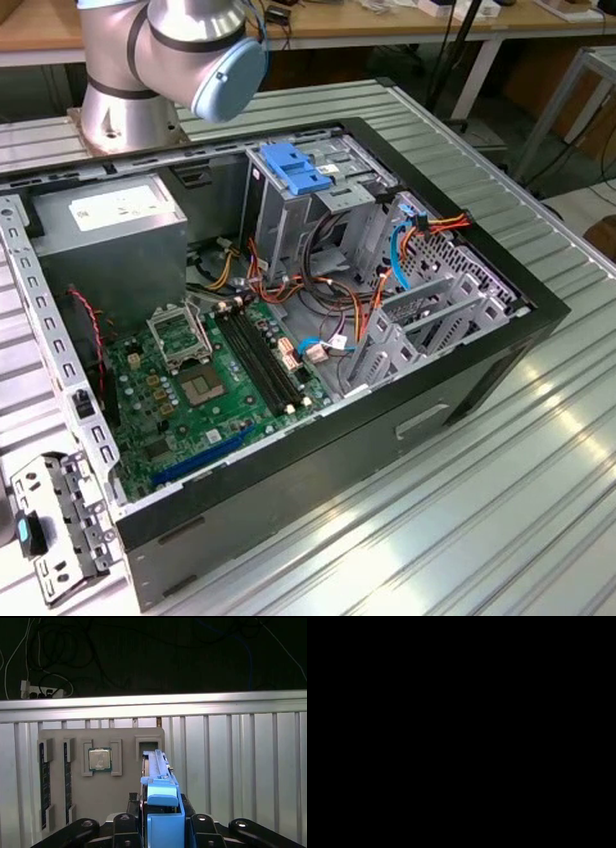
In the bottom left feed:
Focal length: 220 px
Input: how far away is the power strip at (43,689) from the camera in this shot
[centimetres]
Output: 119.7 centimetres
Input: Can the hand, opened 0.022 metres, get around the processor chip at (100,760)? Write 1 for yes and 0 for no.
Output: 0
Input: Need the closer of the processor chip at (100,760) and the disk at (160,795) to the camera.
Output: the disk
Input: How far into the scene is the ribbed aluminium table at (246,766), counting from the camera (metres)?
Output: 0.374 metres
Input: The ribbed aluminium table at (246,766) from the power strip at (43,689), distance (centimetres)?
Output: 113.7 centimetres
